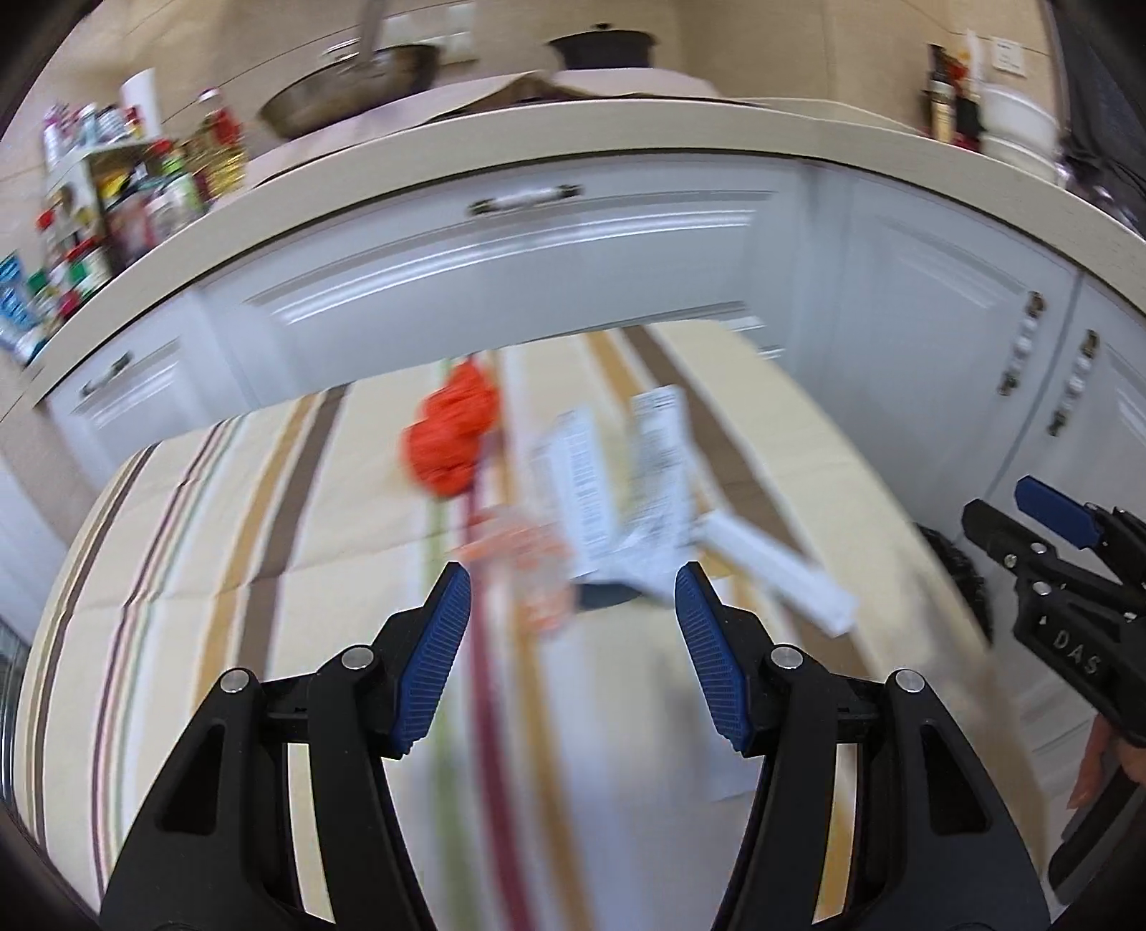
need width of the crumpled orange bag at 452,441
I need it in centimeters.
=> 4.3 cm
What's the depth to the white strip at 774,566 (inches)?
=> 7.4 in
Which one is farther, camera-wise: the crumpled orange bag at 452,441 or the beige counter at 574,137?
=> The beige counter
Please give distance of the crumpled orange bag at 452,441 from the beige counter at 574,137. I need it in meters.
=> 0.349 m
